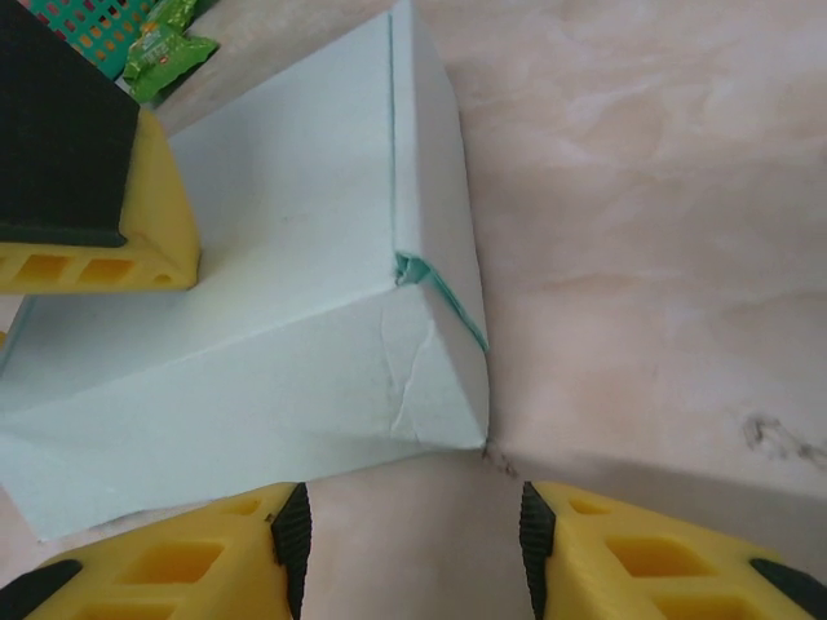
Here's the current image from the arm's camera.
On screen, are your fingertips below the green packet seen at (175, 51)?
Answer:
Yes.
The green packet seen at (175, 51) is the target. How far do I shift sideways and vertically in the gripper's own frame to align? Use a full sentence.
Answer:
The alignment correction needed for the green packet seen at (175, 51) in the tool frame is 16.1 centimetres left and 8.6 centimetres up.
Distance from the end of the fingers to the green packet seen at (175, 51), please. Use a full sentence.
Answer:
The distance separating the green packet seen at (175, 51) from the fingertips is 36.6 centimetres.
